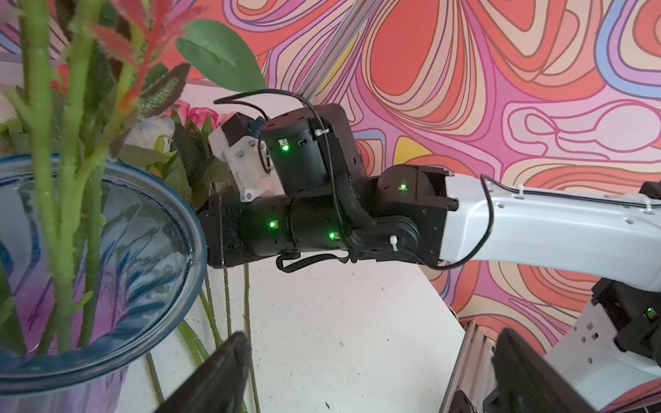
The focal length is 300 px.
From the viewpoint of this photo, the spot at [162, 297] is 7 in away.
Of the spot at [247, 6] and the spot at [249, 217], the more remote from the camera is the spot at [247, 6].
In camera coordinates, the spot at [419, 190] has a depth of 10 in.
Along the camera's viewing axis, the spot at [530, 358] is 3 in out.
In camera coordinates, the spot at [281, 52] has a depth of 28 in.
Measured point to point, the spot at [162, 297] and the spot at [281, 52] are 26 in apart.
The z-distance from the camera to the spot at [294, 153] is 10 in.
